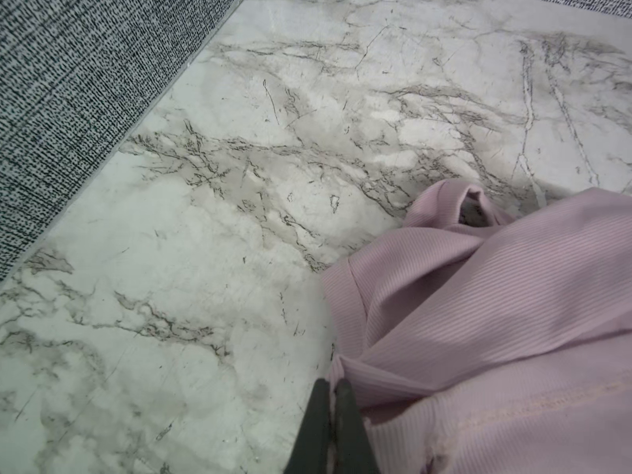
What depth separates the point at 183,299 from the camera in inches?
7.81

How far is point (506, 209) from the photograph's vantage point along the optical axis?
0.209 meters

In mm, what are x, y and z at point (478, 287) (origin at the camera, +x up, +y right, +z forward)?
(-23, 78, 121)

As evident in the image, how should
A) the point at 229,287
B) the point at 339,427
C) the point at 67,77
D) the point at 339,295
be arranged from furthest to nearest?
1. the point at 67,77
2. the point at 229,287
3. the point at 339,295
4. the point at 339,427

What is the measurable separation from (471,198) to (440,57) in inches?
7.42

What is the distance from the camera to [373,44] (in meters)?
0.297

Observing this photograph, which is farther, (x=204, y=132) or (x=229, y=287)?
(x=204, y=132)

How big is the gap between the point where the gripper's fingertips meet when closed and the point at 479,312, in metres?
0.078

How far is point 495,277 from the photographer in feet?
0.401

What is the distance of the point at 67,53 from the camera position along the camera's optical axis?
264 mm

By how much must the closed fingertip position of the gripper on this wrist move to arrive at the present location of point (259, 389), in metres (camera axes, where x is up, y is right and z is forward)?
(-0.039, -0.041, 0.079)

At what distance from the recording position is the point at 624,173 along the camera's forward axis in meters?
0.215

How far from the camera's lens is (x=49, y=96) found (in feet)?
0.858

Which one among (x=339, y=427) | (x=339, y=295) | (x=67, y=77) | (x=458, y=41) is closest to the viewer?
(x=339, y=427)

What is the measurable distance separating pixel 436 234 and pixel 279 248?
115mm

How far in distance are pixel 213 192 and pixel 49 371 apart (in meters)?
0.158

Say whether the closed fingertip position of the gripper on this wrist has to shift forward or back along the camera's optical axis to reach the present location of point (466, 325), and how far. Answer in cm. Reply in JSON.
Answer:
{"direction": "forward", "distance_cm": 2.3}

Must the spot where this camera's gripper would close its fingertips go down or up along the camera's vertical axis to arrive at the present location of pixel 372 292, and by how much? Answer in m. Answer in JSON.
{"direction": "up", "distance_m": 0.021}

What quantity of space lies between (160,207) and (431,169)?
0.235m

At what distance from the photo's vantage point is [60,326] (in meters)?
0.197

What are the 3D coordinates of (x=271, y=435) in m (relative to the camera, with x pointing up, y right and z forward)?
(-0.114, -0.027, 0.161)

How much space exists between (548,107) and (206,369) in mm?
366

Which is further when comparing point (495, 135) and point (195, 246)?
point (495, 135)

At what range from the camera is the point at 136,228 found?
0.736 feet

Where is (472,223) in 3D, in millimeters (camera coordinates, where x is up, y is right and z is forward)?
(9, 115, 188)

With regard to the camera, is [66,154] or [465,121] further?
[66,154]

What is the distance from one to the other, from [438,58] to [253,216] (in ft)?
0.833
